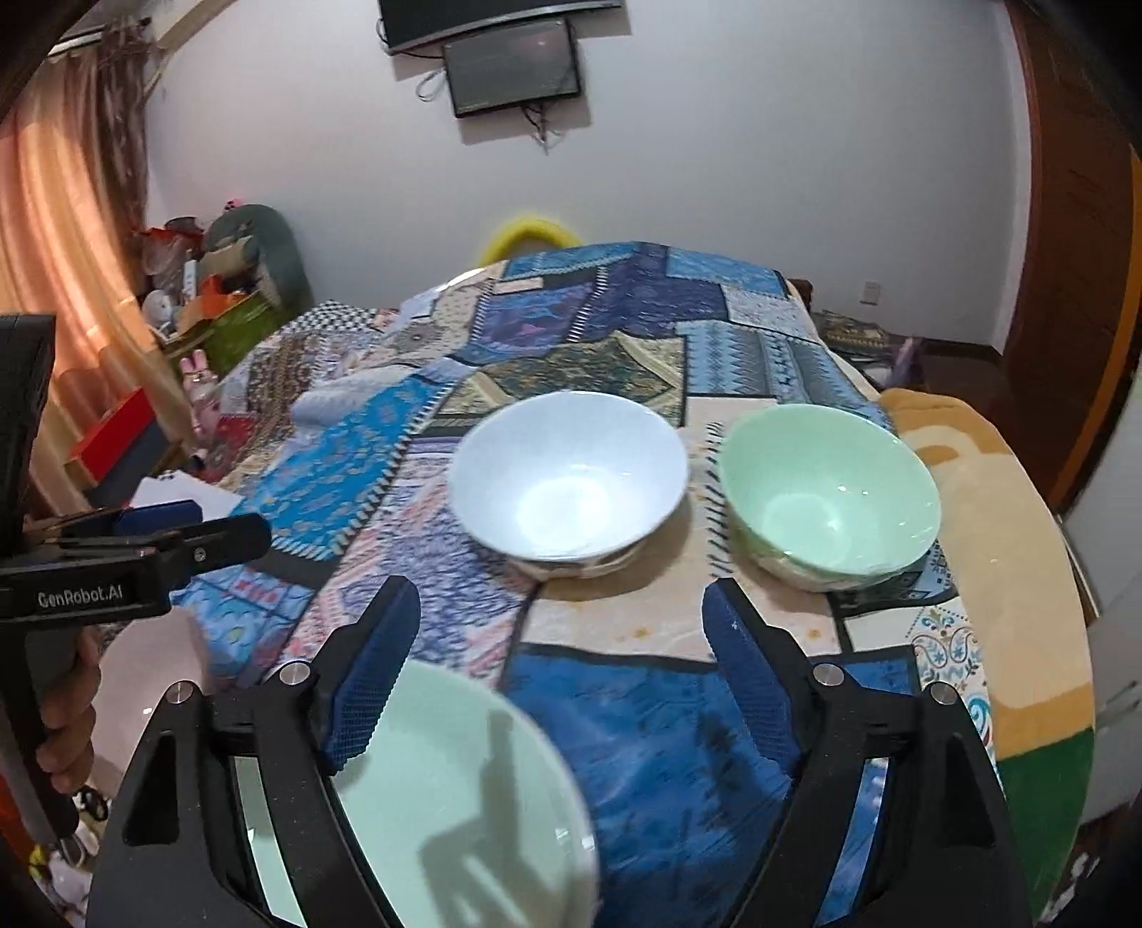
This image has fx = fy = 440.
Question: Which way should the green bowl seen at (829, 489) slide to reach the nearer side edge of the photo, left or right?
(A) right (B) left
Answer: A

Question: To put the green bowl seen at (829, 489) at the image centre by turning the camera, should the camera turn left or right?
(A) left (B) right
Answer: B

